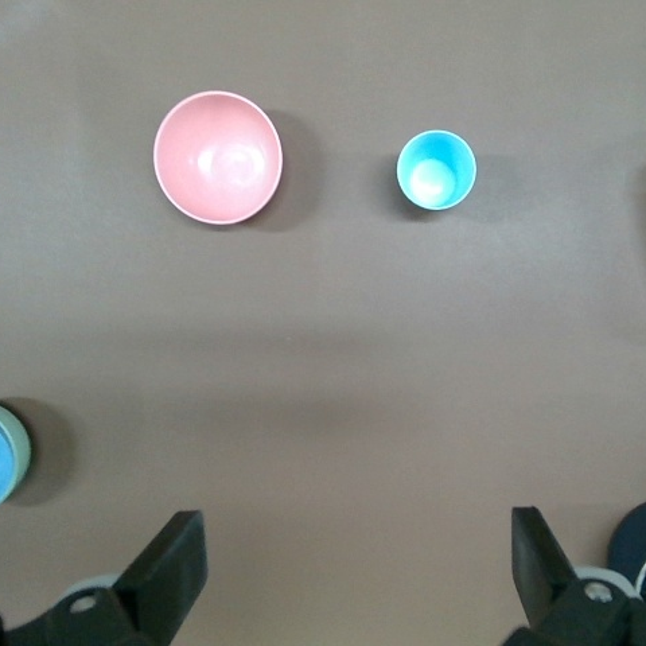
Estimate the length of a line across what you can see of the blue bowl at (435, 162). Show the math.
True span ≈ 8.6 cm
Opposite edges: (436, 131), (436, 209)
Span in pixels = 209 − 131 = 78 px
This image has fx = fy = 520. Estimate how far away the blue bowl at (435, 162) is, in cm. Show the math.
Distance = focal length × true span ÷ span in pixels = 520 × 8.6 ÷ 78 = 57.3 cm
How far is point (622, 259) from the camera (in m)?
0.596
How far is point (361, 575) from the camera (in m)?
0.644
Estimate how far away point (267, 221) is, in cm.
59.7
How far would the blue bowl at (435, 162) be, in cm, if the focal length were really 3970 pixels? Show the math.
Distance = focal length × true span ÷ span in pixels = 3970 × 8.6 ÷ 78 = 437.7 cm
